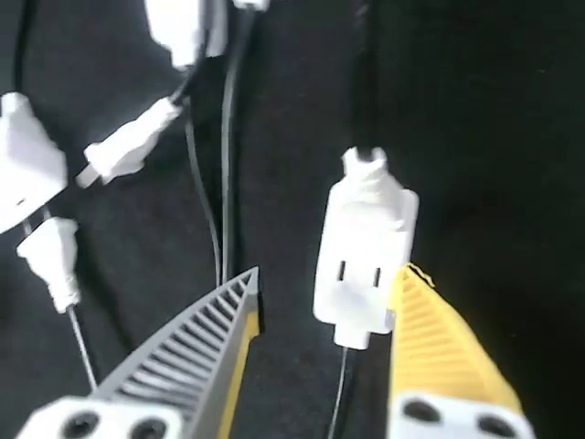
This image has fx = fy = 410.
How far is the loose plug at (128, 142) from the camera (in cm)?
17.2
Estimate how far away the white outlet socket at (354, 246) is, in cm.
14.7
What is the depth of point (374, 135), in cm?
16.3
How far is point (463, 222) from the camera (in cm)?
15.4
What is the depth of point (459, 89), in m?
0.16
